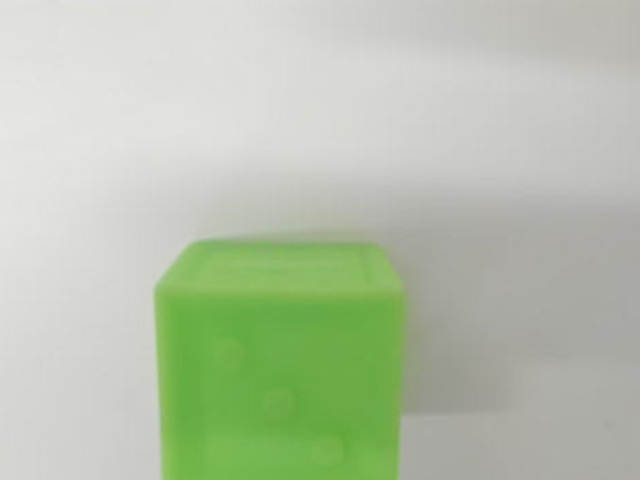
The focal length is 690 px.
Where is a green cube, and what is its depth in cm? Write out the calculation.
Position in the image: (281, 335)
Endpoints: (159, 374), (399, 378)
Span in pixels = sqrt((399 - 159)^2 + (378 - 374)^2) = 240 px
Real span: about 5.2 cm
Distance from the camera = focal length * real span / span in pixels = 690 * 5.2 / 240 = 14.9 cm
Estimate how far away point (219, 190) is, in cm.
19.2
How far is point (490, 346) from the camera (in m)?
0.203
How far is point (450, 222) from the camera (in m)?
0.194
